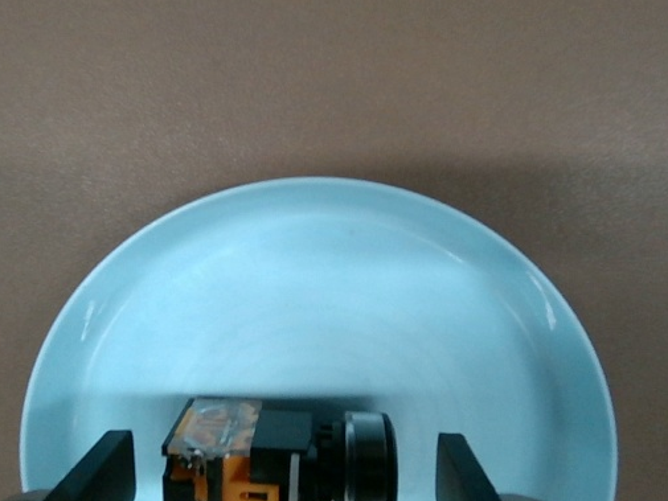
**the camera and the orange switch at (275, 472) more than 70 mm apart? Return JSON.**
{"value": true}

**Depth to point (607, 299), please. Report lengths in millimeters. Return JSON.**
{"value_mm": 172}

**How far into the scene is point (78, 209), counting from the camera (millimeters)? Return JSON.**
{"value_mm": 163}

